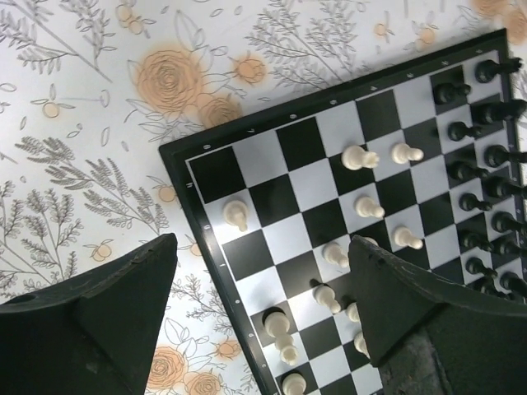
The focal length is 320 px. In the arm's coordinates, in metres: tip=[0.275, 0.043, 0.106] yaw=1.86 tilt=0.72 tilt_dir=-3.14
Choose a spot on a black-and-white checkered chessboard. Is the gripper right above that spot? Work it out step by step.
Black-and-white checkered chessboard: at (277, 164)
Going straight down, the gripper lands at: (235, 209)
Offset right in the image ≈ 0.031 m
Offset up in the image ≈ 0.029 m
Image right, in the arm's axes = (cos(yaw), sin(yaw)) = (cos(1.86), sin(1.86)) = (-0.285, 0.958)
Image up, in the arm's axes = (-sin(yaw), cos(yaw)) = (-0.958, -0.285)
Move = offset right × image right + offset up × image up = 0.031 × (-0.285, 0.958) + 0.029 × (-0.958, -0.285) = (-0.037, 0.021) m
Target = tip + move = (0.275, 0.043) + (-0.037, 0.021) = (0.238, 0.064) m
Distance to move = √((-0.037)² + 0.021²) = 0.043 m
Lined up (within 0.02 m)? 0.043 ≥ 0.02, so no
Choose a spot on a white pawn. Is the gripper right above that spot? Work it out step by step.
White pawn: at (403, 152)
Going straight down, the gripper lands at: (235, 209)
Offset right in the image ≈ 0.125 m
Offset up in the image ≈ 0.039 m
Image right, in the arm's axes = (cos(yaw), sin(yaw)) = (cos(1.86), sin(1.86)) = (-0.285, 0.958)
Image up, in the arm's axes = (-sin(yaw), cos(yaw)) = (-0.958, -0.285)
Move = offset right × image right + offset up × image up = 0.125 × (-0.285, 0.958) + 0.039 × (-0.958, -0.285) = (-0.073, 0.109) m
Target = tip + move = (0.275, 0.043) + (-0.073, 0.109) = (0.202, 0.152) m
Distance to move = √((-0.073)² + 0.109²) = 0.131 m
Lined up (within 0.02 m)? 0.131 ≥ 0.02, so no
